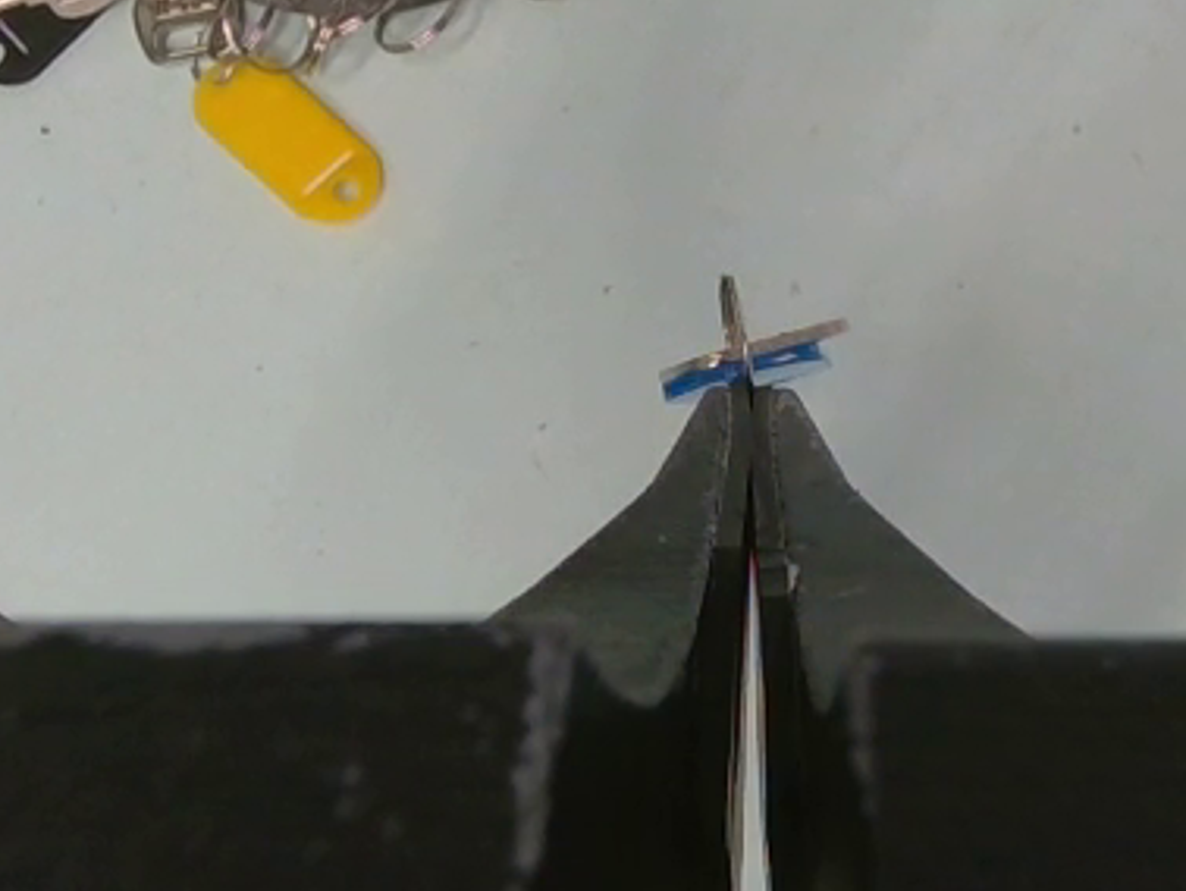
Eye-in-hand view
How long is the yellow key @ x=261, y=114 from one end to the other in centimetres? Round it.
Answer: 5
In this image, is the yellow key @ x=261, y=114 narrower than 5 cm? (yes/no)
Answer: Yes
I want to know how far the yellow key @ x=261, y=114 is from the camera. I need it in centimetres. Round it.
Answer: 28
